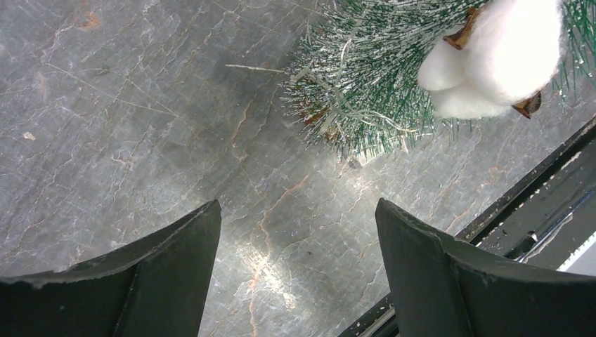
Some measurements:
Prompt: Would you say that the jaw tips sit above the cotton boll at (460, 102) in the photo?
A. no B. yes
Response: A

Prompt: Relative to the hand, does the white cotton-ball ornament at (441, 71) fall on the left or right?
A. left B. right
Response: B

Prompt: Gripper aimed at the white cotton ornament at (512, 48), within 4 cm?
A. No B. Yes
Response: A

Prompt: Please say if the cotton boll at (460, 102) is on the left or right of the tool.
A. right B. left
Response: A

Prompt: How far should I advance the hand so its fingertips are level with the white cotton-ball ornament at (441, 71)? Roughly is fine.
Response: 2 cm.

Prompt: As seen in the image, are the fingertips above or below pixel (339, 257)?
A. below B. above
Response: B

